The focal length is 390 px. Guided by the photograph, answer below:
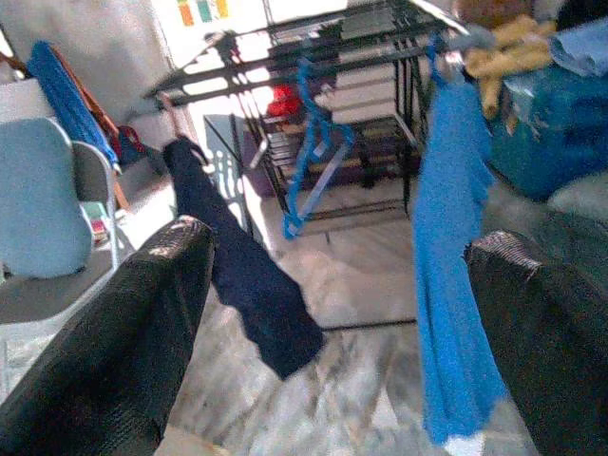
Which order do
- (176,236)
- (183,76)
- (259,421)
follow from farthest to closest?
(259,421)
(183,76)
(176,236)

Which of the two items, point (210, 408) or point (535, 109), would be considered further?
point (210, 408)

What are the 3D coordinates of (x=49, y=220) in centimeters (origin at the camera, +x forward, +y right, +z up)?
(100.0, -66.5, 1.0)

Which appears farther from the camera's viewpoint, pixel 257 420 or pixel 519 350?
pixel 257 420

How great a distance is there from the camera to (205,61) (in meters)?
0.879

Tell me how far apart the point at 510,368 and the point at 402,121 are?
1.206 metres

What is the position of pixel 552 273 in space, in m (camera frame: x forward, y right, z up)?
(0.072, 0.046, -0.009)

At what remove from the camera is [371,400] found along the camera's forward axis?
0.948 metres

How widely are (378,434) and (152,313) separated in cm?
95.2

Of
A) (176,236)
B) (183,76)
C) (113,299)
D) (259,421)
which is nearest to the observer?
(113,299)

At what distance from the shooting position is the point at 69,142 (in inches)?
40.00

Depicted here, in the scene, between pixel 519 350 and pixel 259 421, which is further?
pixel 259 421

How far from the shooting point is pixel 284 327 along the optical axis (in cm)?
54.5

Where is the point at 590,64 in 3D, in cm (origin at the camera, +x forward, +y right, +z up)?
(72.4, 54.0, 30.3)

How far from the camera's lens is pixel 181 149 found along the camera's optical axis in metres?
0.569

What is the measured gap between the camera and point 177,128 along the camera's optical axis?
579 mm

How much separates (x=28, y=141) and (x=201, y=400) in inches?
32.33

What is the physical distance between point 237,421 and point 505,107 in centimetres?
99.7

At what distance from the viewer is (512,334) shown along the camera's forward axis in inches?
3.18

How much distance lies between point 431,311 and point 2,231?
1116 mm

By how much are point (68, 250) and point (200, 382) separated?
0.515m

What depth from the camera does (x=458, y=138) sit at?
530 millimetres

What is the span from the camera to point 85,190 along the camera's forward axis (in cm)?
102.1
